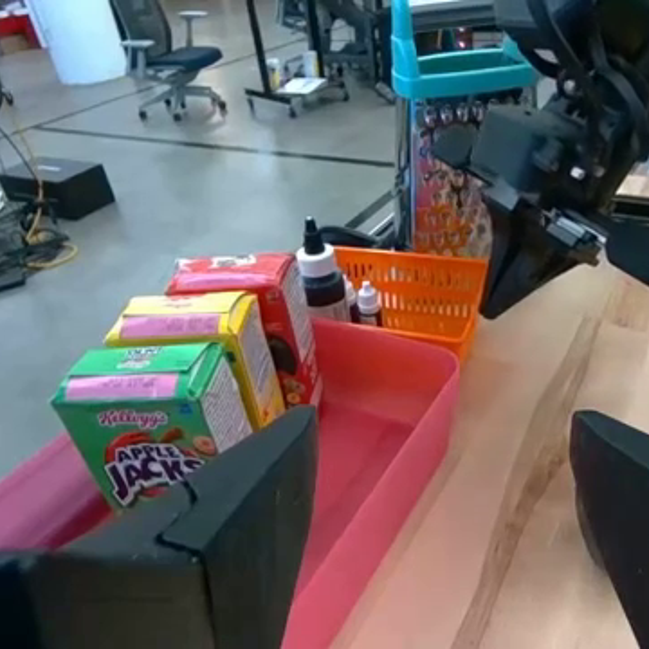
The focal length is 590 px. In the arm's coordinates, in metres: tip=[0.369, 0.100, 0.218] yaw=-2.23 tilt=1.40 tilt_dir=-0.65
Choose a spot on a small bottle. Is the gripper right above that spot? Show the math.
Small bottle: pixel (370, 296)
Spot straight below the gripper: below the picture
Offset right in the picture: about -0.038 m
Offset up in the picture: about 0.339 m
Picture right, in the arm's axes = (cos(yaw), sin(yaw)) = (cos(-2.23), sin(-2.23)) = (-0.612, -0.790)
Picture up, in the arm's axes = (-sin(yaw), cos(yaw)) = (0.790, -0.612)
Move = offset right * picture right + offset up * picture up = -0.038 * (-0.612, -0.790) + 0.339 * (0.790, -0.612) = (0.291, -0.177) m
New position = tip + move = (0.369, 0.100) + (0.291, -0.177) = (0.660, -0.077) m
Length of the move = sqrt(0.291^2 + (-0.177)^2) = 0.341 m
Lined up (within 0.02 m)? 0.341 >= 0.02, so no
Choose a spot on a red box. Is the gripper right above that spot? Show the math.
Red box: pixel (256, 273)
Spot straight below the gripper: below the picture
Offset right in the picture: about -0.095 m
Offset up in the picture: about 0.230 m
Picture right, in the arm's axes = (cos(yaw), sin(yaw)) = (cos(-2.23), sin(-2.23)) = (-0.612, -0.790)
Picture up, in the arm's axes = (-sin(yaw), cos(yaw)) = (0.790, -0.612)
Move = offset right * picture right + offset up * picture up = -0.095 * (-0.612, -0.790) + 0.230 * (0.790, -0.612) = (0.240, -0.066) m
New position = tip + move = (0.369, 0.100) + (0.240, -0.066) = (0.609, 0.034) m
Length of the move = sqrt(0.240^2 + (-0.066)^2) = 0.249 m
Lined up (within 0.02 m)? 0.249 >= 0.02, so no
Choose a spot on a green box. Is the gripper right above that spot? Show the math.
Green box: pixel (148, 404)
Spot straight below the gripper: below the picture
Offset right in the picture: about -0.127 m
Offset up in the picture: about 0.128 m
Picture right, in the arm's axes = (cos(yaw), sin(yaw)) = (cos(-2.23), sin(-2.23)) = (-0.612, -0.790)
Picture up, in the arm's axes = (-sin(yaw), cos(yaw)) = (0.790, -0.612)
Move = offset right * picture right + offset up * picture up = -0.127 * (-0.612, -0.790) + 0.128 * (0.790, -0.612) = (0.179, 0.022) m
New position = tip + move = (0.369, 0.100) + (0.179, 0.022) = (0.548, 0.122) m
Length of the move = sqrt(0.179^2 + 0.022^2) = 0.180 m
Lined up (within 0.02 m)? 0.180 >= 0.02, so no
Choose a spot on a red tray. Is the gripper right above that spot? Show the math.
Red tray: pixel (390, 375)
Spot straight below the gripper: below the picture
Offset right in the picture: about -0.021 m
Offset up in the picture: about 0.243 m
Picture right, in the arm's axes = (cos(yaw), sin(yaw)) = (cos(-2.23), sin(-2.23)) = (-0.612, -0.790)
Picture up, in the arm's axes = (-sin(yaw), cos(yaw)) = (0.790, -0.612)
Move = offset right * picture right + offset up * picture up = -0.021 * (-0.612, -0.790) + 0.243 * (0.790, -0.612) = (0.205, -0.132) m
New position = tip + move = (0.369, 0.100) + (0.205, -0.132) = (0.574, -0.032) m
Length of the move = sqrt(0.205^2 + (-0.132)^2) = 0.244 m
Lined up (within 0.02 m)? 0.244 >= 0.02, so no
